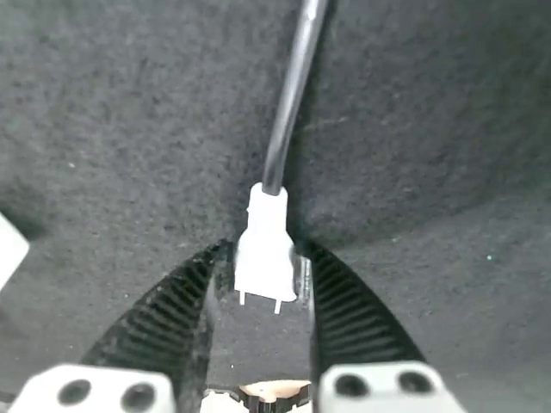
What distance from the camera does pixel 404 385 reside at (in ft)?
0.252

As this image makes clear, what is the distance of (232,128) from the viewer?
0.316 feet

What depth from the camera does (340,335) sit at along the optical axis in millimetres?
90

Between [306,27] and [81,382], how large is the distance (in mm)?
83

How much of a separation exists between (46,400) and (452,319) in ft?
0.454

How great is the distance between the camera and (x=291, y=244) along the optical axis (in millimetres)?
115

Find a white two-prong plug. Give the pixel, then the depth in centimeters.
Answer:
[264, 248], 11.2 centimeters

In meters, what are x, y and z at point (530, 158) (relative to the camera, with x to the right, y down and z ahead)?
(0.066, -0.010, 0.099)

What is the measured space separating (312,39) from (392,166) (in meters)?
0.041

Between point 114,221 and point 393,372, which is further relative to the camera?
point 114,221

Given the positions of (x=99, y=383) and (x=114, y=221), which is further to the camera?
(x=114, y=221)

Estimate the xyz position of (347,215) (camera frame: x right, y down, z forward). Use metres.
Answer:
(0.023, 0.004, 0.116)

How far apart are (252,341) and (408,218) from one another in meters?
0.093

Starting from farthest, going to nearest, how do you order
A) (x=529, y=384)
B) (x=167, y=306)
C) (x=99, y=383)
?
(x=529, y=384)
(x=167, y=306)
(x=99, y=383)

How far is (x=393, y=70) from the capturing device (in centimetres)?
8.4

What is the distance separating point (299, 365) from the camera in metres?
0.186

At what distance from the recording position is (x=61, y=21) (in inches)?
3.15

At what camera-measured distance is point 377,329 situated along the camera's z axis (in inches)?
3.58
